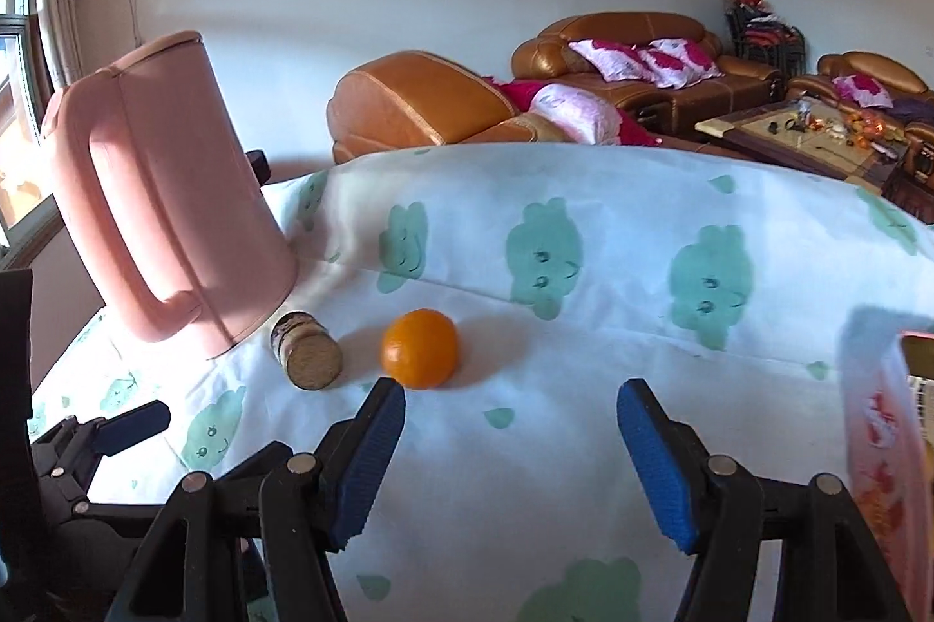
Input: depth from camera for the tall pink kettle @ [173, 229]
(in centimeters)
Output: 17.4 centimeters
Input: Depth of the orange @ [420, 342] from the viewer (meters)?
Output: 0.170 meters
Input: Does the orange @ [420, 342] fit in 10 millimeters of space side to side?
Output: No
